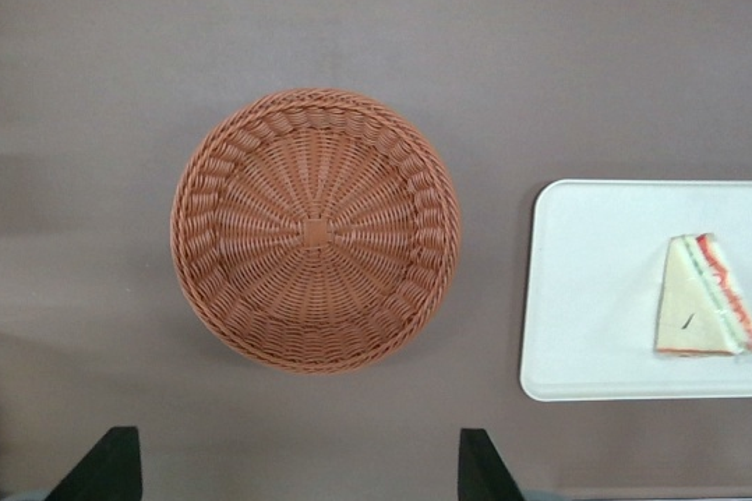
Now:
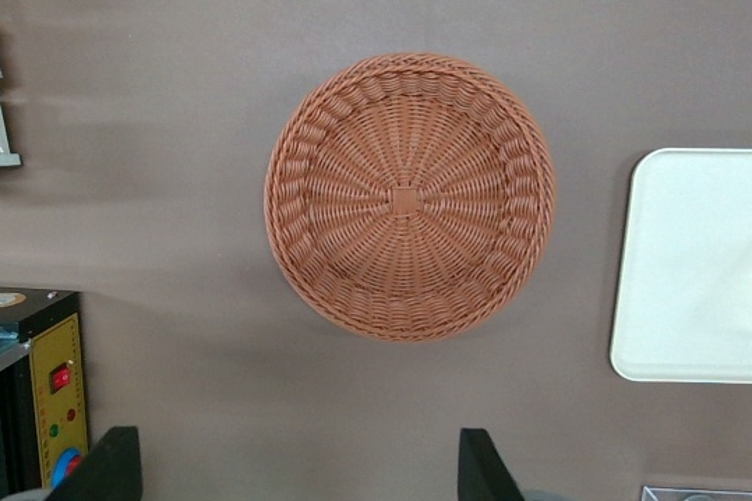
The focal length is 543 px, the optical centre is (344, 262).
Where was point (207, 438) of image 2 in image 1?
hidden
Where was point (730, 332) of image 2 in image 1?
[628, 352]
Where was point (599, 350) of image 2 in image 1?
[509, 373]
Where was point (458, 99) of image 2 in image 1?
[365, 133]
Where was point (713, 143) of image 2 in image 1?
[607, 174]
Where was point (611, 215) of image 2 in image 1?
[516, 243]
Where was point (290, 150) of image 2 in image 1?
[196, 183]
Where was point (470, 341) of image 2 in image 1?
[386, 368]
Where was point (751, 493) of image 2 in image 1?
[651, 500]
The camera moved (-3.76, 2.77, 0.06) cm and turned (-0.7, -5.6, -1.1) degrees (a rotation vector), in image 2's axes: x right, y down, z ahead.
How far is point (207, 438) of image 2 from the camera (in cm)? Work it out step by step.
Match in image 1: hidden, so can't triangulate
Estimated depth ≈ 67.8 cm
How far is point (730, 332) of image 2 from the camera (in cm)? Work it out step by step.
Match in image 1: (628, 352)
Lens distortion: small
Without the rotation = (628, 352) rotated by (0.7, 5.6, 1.1) degrees = (697, 357)
Disparity in x = 697 − 730 = -33 px
Pixels from centre = 697 − 344 = 353 px
Depth = (focal length × move right − pixels from centre × move ahead) ÷ disparity = (543 × (-3.76) − 353 × 0.06) ÷ (-33) = (-2041.68 − 21.18) ÷ (-33) = -2062.86 ÷ (-33) = 62.5 cm
